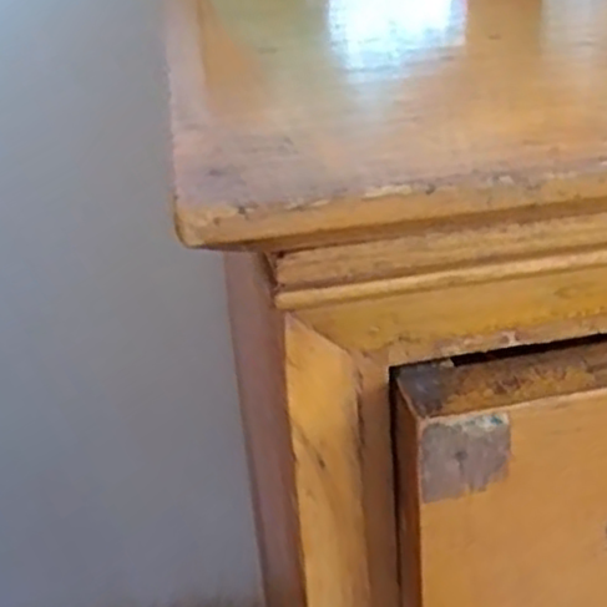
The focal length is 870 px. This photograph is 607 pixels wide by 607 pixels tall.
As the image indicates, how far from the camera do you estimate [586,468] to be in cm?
22.9

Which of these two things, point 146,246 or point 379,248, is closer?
point 379,248

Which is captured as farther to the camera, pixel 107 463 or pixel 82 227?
pixel 107 463

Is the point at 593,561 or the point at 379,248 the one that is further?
the point at 593,561

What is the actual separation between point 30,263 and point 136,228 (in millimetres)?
125

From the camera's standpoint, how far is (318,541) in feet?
0.784

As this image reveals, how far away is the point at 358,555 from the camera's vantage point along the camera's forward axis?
0.250 m

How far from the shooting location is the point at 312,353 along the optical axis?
214 millimetres

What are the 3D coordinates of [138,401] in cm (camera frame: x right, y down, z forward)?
(-20.5, 12.1, 112.0)

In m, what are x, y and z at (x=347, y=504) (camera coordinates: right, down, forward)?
(0.012, 0.053, 0.238)

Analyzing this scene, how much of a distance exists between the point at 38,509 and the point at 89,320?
23.9 centimetres

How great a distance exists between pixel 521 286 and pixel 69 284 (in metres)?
0.894

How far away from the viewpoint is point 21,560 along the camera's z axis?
110.5 cm

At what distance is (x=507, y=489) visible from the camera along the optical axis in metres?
0.228

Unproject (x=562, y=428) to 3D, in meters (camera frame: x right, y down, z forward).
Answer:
(0.066, 0.031, 0.220)

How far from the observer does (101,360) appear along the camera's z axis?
1094mm

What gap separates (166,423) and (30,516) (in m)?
0.191

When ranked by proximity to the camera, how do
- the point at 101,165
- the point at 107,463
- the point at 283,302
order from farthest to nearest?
the point at 107,463 > the point at 101,165 > the point at 283,302

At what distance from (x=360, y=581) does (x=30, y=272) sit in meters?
0.845

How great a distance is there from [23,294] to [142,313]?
0.140 m

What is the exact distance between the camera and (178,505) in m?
1.135

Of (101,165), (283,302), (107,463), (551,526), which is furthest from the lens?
(107,463)

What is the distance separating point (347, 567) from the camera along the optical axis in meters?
0.249
